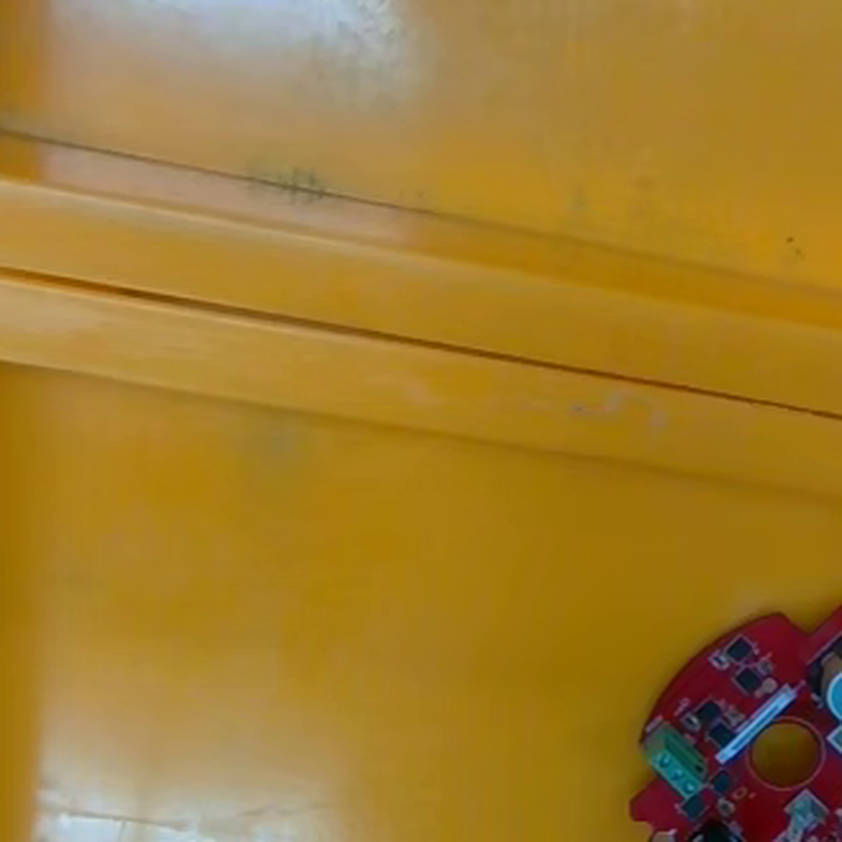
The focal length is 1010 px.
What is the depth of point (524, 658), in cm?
27.0
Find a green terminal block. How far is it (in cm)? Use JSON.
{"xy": [686, 771], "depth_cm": 26.2}
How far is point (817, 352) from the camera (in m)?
0.18
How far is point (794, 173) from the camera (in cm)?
23.7
